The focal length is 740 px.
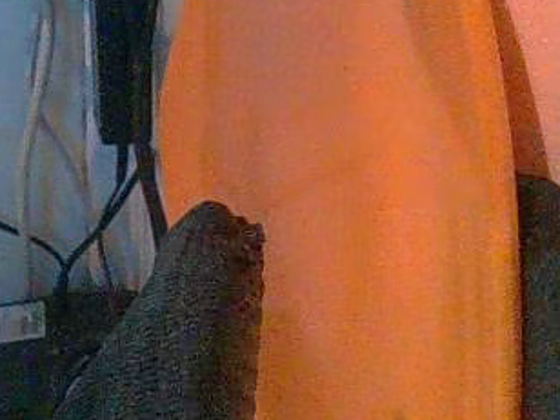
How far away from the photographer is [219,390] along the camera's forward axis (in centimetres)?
7.2

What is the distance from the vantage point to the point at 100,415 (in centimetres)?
6.7

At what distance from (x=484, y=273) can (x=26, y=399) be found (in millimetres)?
488

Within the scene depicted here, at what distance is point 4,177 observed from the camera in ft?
1.739

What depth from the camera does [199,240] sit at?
0.295 feet

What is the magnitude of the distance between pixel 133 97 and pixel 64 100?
8.2 cm

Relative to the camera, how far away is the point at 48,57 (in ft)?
1.605

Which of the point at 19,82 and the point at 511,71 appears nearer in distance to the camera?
the point at 511,71

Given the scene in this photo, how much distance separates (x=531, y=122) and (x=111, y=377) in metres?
0.064

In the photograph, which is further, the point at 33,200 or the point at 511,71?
the point at 33,200

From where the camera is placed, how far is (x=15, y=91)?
1.638ft

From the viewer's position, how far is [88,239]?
0.537m

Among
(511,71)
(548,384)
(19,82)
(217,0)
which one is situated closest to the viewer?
(548,384)

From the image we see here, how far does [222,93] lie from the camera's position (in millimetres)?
254

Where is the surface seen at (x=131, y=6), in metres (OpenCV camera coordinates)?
(-0.087, -0.119, 0.436)

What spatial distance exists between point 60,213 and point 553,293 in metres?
0.510

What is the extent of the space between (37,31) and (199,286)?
445 mm

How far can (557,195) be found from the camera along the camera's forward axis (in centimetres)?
9.2

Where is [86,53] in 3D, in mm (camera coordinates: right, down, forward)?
(-128, -103, 496)

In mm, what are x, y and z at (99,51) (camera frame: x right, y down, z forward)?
(-109, -95, 450)

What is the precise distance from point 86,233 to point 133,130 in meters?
0.128

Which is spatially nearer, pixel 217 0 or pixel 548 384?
pixel 548 384

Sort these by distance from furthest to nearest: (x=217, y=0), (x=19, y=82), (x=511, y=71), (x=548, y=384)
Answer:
(x=19, y=82)
(x=217, y=0)
(x=511, y=71)
(x=548, y=384)
